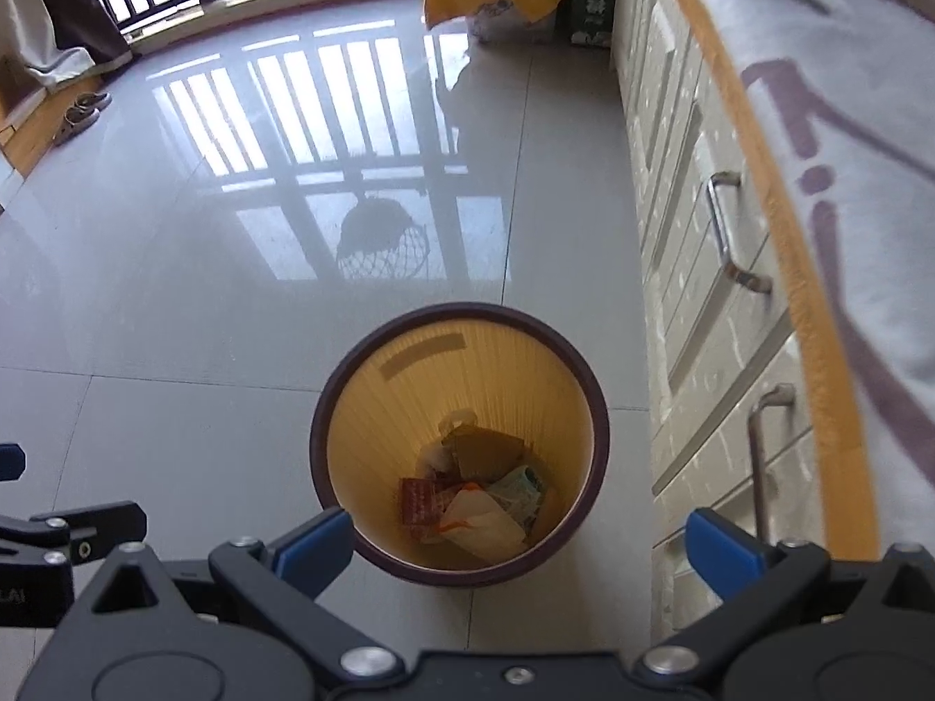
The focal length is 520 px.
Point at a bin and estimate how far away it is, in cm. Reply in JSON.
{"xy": [434, 362], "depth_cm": 51.9}
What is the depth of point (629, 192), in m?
0.892
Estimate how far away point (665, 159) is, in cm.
55.3
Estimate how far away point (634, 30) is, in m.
0.758
